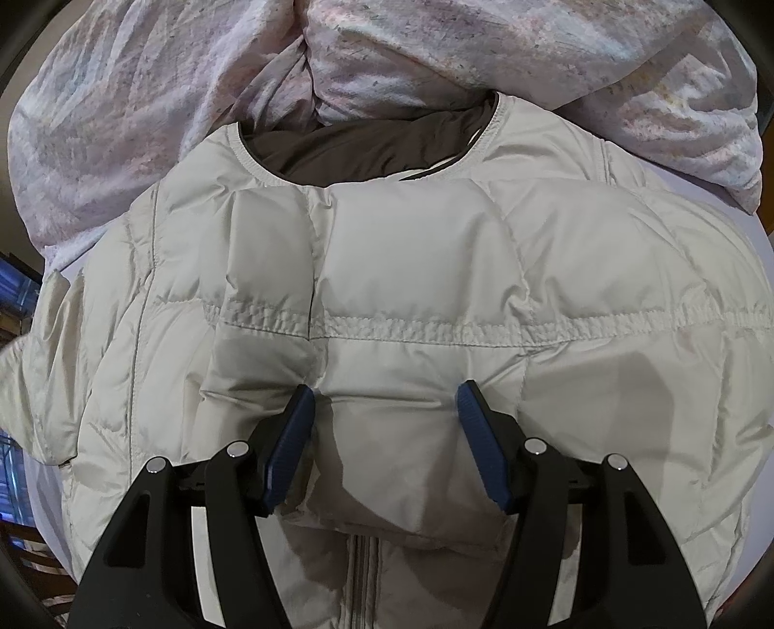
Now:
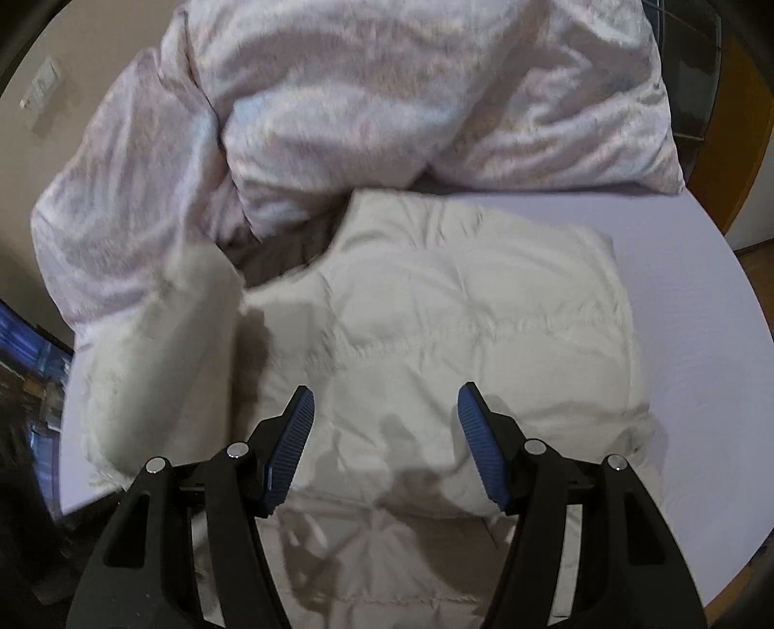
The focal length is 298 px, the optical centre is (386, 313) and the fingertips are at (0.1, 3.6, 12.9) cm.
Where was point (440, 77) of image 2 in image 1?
[629, 17]
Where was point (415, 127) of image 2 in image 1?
[595, 50]
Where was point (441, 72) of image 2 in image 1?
[631, 13]
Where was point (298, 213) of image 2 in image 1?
[409, 98]
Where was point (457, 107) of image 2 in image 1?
[638, 52]
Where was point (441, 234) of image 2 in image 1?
[612, 175]
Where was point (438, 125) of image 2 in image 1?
[616, 59]
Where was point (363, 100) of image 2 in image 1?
out of view
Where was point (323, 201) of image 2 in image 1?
[449, 92]
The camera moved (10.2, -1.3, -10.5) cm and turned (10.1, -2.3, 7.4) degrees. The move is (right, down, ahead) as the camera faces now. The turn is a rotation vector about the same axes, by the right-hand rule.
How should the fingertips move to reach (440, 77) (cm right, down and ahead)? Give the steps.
Match in image 1: (629, 17)
Lens distortion: too large to triangulate
Depth ≈ 20.2 cm
Right of the camera ≈ 4.9 cm
Down from the camera ≈ -21.2 cm
From the fingertips = (right, down, depth) − fingertips = (4.9, -21.2, 20.2) − (0.1, 3.6, 12.9) = (4.8, -24.8, 7.3) cm
If I closed now, would that point be between the fingertips? no
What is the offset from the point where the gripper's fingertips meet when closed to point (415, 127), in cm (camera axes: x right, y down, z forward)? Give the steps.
Match in image 1: (595, 50)
Lens distortion: too large to triangulate
Depth ≈ 23.1 cm
Right of the camera ≈ 2.7 cm
Down from the camera ≈ -16.9 cm
From the fingertips = (right, down, depth) − fingertips = (2.7, -16.9, 23.1) − (0.1, 3.6, 12.9) = (2.6, -20.5, 10.2) cm
If I closed now, would that point be between the fingertips? no
